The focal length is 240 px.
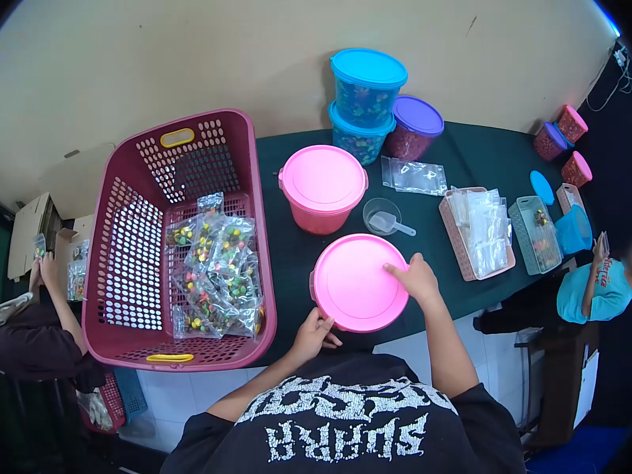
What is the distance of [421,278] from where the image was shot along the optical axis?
1.437 feet

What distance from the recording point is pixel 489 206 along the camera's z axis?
68.8 cm

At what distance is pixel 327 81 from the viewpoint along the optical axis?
0.733 m

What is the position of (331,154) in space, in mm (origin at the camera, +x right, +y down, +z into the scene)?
(41, -219, 616)

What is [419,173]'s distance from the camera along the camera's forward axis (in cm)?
84.5

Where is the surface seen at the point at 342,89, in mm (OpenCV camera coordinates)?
(78, -409, 580)

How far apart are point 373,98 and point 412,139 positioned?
0.897ft

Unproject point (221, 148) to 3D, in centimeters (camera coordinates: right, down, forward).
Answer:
(-26.1, -24.8, 60.2)

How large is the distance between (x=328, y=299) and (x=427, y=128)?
66.2cm

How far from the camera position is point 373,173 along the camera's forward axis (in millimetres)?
842

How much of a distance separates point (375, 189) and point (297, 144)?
324 mm

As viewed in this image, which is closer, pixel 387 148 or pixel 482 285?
pixel 482 285

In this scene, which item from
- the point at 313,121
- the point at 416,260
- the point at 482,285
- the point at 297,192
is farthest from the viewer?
the point at 313,121

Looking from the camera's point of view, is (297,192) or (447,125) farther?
(447,125)

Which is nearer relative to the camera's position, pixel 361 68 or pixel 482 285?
pixel 361 68

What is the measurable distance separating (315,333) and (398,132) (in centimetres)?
69.8

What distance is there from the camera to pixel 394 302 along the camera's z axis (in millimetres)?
482

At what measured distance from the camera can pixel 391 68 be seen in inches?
20.82

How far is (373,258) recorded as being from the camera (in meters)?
0.505

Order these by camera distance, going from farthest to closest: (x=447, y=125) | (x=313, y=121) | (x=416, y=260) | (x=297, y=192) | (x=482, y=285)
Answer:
1. (x=447, y=125)
2. (x=313, y=121)
3. (x=482, y=285)
4. (x=297, y=192)
5. (x=416, y=260)

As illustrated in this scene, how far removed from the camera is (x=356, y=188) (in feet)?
1.955

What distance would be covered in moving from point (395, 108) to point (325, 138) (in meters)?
0.308

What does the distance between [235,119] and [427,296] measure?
57.9 cm
